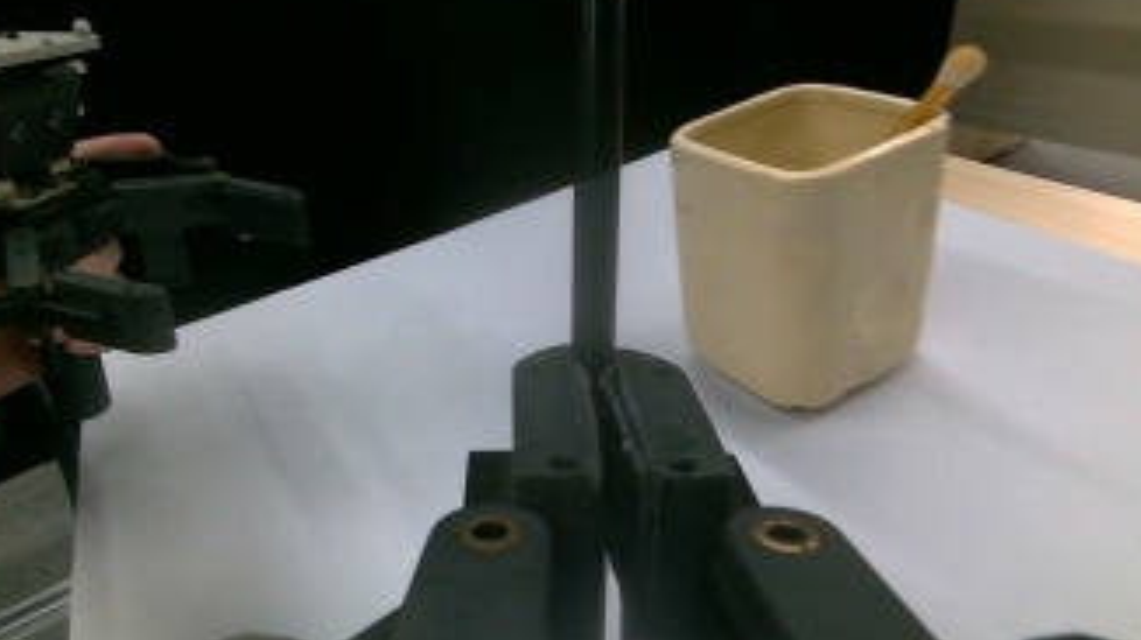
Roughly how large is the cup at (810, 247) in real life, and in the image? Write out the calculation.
True span ≈ 13.9 cm
Endpoints: (810, 85), (810, 407)
Apparent span = 407 − 85 = 322 px
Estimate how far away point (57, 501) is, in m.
1.404
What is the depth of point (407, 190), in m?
0.858
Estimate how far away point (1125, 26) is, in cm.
123.4
